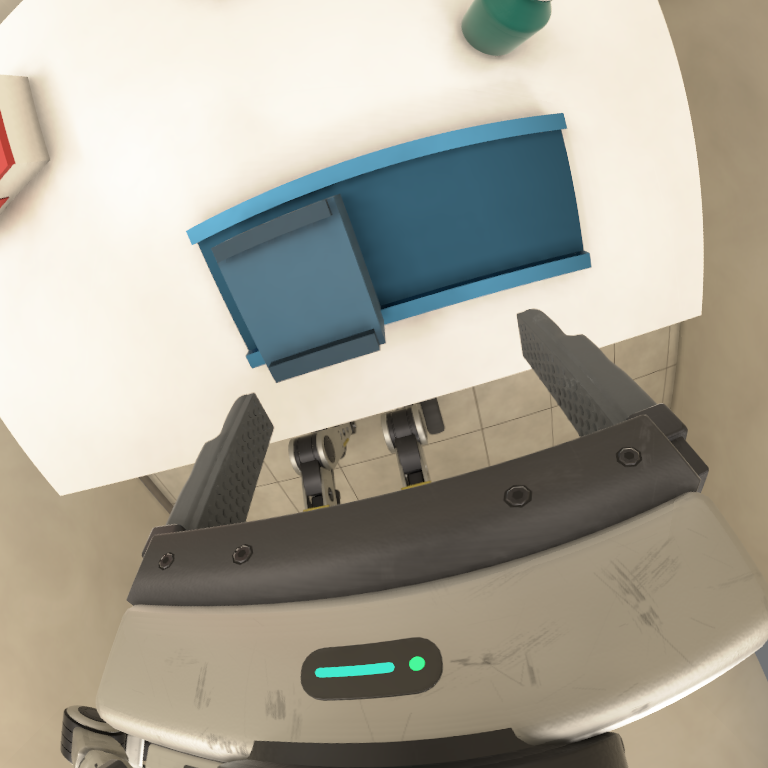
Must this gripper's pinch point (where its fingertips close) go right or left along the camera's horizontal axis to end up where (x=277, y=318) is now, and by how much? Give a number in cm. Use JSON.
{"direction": "left", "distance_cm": 8.4}

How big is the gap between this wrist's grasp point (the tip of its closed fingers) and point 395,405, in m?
0.28

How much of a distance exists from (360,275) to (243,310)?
0.10 m

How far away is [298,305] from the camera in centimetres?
28.1

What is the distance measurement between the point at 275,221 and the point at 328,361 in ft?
0.38

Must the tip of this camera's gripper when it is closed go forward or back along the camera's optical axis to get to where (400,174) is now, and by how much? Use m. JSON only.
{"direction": "forward", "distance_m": 0.135}

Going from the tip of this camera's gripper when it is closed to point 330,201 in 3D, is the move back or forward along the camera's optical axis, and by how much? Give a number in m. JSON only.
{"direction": "forward", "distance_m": 0.090}

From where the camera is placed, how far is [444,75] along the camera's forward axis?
257 mm

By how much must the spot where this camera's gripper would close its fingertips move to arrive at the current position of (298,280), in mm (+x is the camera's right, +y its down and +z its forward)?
(-65, -73, 118)

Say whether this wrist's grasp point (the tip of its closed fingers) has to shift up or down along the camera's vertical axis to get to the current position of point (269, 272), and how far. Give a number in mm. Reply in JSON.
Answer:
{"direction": "up", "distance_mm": 79}

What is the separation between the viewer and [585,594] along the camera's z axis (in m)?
0.04

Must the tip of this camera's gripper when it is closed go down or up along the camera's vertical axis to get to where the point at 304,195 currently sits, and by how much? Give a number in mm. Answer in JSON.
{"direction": "up", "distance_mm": 157}

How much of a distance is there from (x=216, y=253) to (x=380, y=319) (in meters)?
0.14

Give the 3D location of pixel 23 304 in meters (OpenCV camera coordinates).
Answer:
(-0.480, -0.106, 0.337)

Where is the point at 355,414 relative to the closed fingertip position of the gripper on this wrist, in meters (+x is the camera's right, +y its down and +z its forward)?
(-0.034, 0.039, 0.285)

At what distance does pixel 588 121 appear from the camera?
10.75 inches

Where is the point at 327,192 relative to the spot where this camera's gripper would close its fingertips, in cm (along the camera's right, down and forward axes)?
(-4.9, -15.9, 14.1)

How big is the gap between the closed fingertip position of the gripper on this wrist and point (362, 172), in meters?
0.21

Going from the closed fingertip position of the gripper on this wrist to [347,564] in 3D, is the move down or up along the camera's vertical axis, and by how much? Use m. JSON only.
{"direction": "down", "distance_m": 0.033}

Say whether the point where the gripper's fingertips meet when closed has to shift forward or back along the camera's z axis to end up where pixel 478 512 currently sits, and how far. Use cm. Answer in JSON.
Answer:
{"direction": "back", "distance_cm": 9.6}
